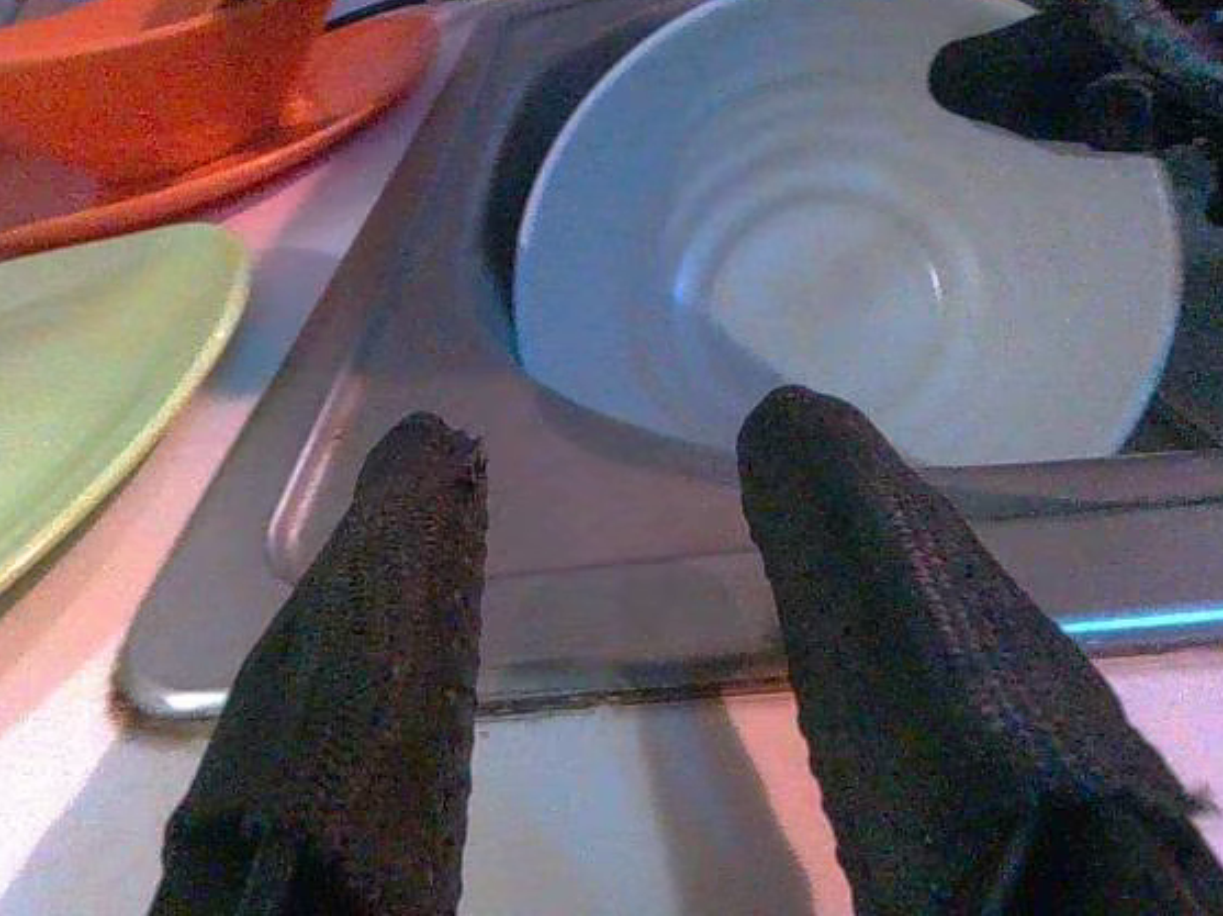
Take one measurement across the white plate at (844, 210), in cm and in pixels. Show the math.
True size: about 15.0 cm
Edges: (532, 190), (1176, 232)
Size in the image = sqrt((1176 - 532)^2 + (232 - 190)^2) = 645 px
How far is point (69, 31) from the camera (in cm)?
40.7
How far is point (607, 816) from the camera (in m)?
0.11
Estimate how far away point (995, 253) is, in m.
0.21
